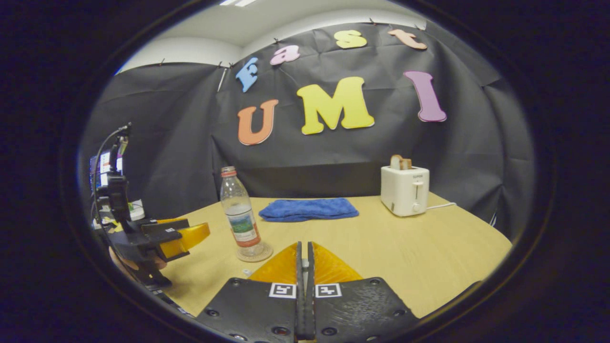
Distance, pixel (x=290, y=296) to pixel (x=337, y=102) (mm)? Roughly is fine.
827 millimeters.
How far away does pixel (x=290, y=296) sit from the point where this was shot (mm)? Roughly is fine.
60 millimeters.
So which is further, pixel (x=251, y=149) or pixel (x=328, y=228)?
Pixel (x=251, y=149).
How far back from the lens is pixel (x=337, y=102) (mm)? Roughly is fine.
665 millimeters.
